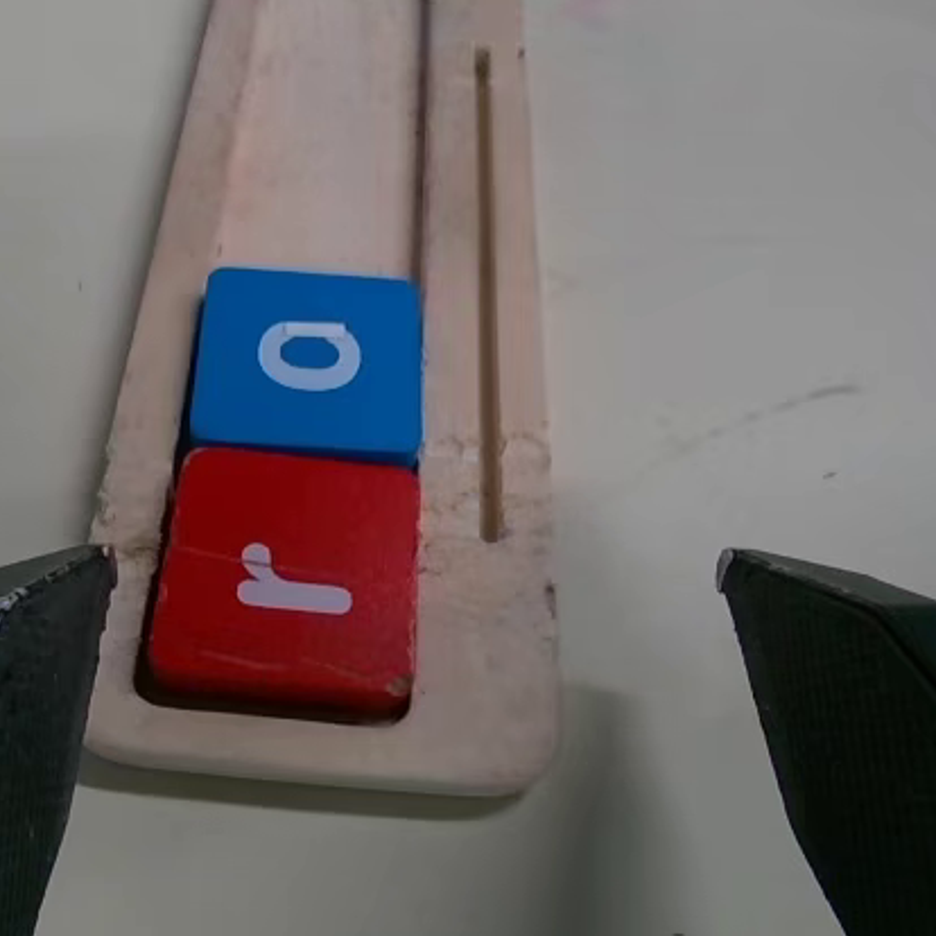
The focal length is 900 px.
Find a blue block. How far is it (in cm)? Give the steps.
Position in the image: (306, 365)
Edge pixels: (198, 352), (421, 373)
Apparent size = √((421 − 198)² + (373 − 352)²) = 224 px
Actual size ≈ 3.1 cm
Distance = focal length × actual size / apparent size = 900 × 3.1 / 224 = 12.5 cm
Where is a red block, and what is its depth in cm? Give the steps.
Position in the image: (286, 584)
Edge pixels: (163, 569), (414, 596)
Apparent size = √((414 − 163)² + (596 − 569)²) = 252 px
Actual size ≈ 3.0 cm
Distance = focal length × actual size / apparent size = 900 × 3.0 / 252 = 10.7 cm
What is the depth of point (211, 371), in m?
0.120
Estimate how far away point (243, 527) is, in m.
0.110
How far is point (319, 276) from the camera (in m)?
0.130
